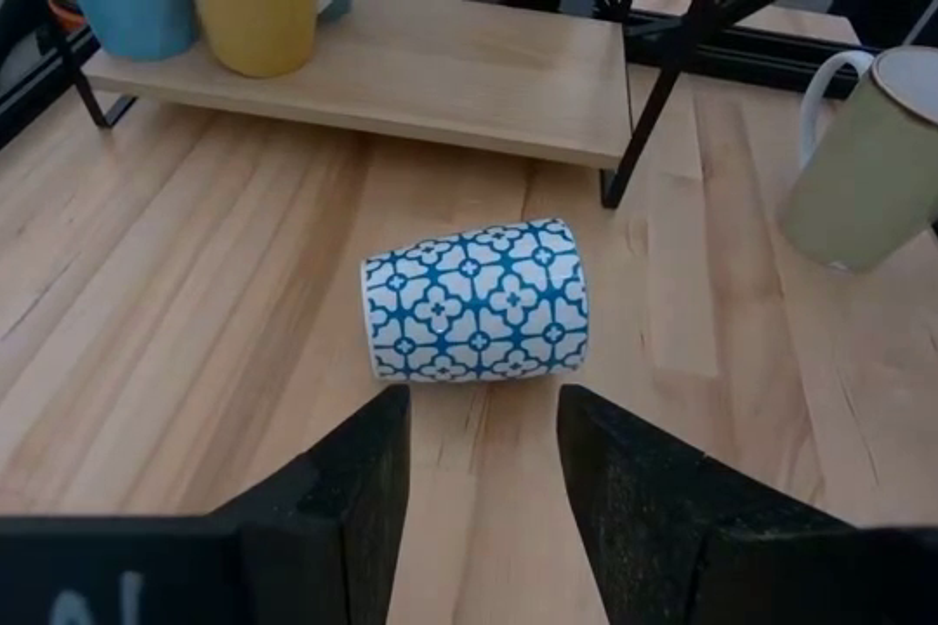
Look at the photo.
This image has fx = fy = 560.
The move from the cream mug near (898, 162) to the wooden board near (497, 78) in camera left/right, up/down and forward/back is 228 millimetres to the left, 93 millimetres up and 105 millimetres forward.
Moving the blue-and-white patterned mug near (475, 297) over to the cream mug near (898, 162) requires a horizontal shift in the frame to the right.
The vertical direction in the picture that takes the wooden board near (497, 78) to the blue-and-white patterned mug near (475, 297) is down.
Pushing the blue-and-white patterned mug near (475, 297) to the wooden board near (497, 78) moves it, in depth from the camera, farther
